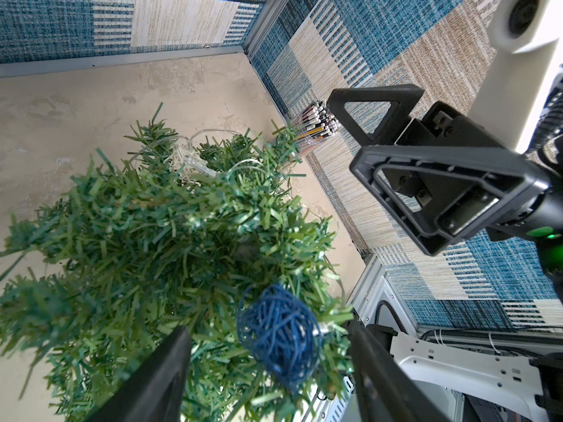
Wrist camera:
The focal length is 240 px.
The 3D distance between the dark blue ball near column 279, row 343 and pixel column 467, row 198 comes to 0.129 m.
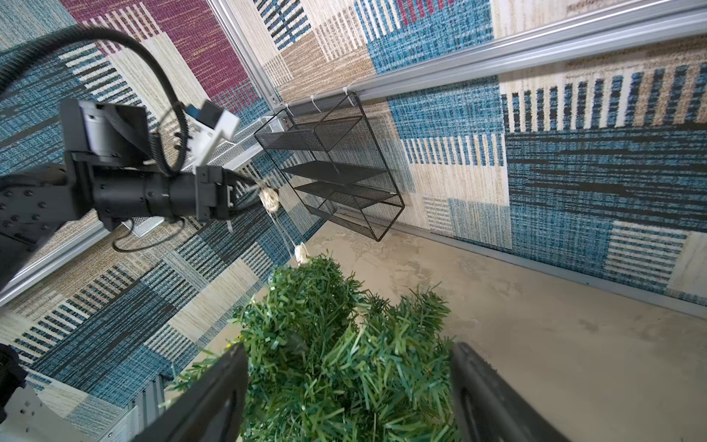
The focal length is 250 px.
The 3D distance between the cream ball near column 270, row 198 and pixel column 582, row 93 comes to 0.433 m.
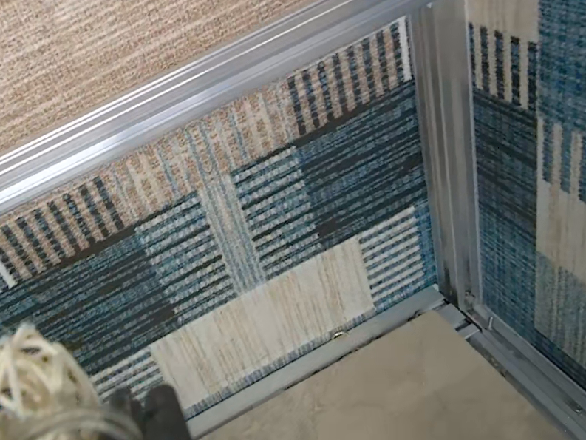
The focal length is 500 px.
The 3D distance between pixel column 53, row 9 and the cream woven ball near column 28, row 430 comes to 0.312 m.
